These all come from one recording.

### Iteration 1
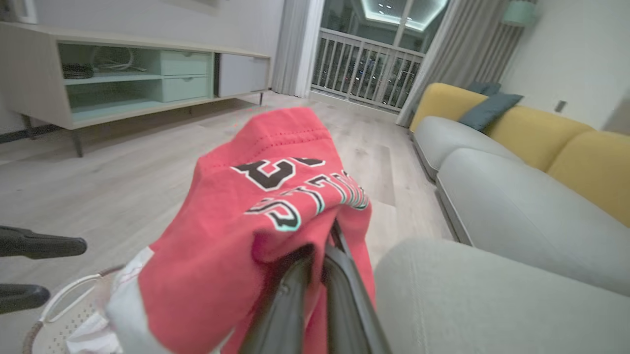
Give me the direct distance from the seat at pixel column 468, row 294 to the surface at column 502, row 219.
0.66 metres.
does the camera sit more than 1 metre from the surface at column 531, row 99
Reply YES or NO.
YES.
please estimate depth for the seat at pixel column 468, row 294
0.38 metres.

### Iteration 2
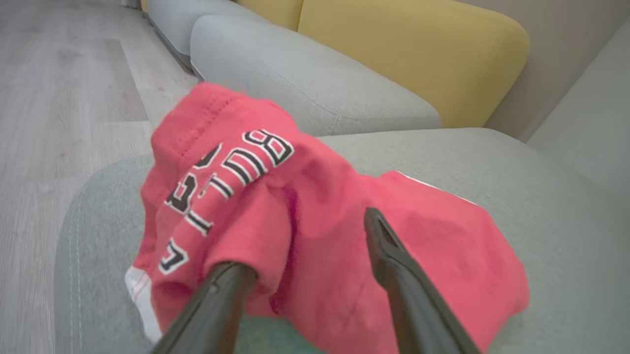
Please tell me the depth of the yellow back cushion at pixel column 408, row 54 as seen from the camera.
1.03 metres.
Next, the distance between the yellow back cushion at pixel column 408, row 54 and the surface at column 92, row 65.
1.59 metres.
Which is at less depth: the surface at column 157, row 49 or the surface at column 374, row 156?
The surface at column 374, row 156.
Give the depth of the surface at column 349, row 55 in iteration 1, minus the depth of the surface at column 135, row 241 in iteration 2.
3.82 metres.
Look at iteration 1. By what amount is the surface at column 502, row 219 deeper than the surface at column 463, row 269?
0.44 metres.
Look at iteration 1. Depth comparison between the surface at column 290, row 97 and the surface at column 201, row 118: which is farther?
The surface at column 290, row 97.
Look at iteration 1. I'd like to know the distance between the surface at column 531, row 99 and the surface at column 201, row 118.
3.28 metres.
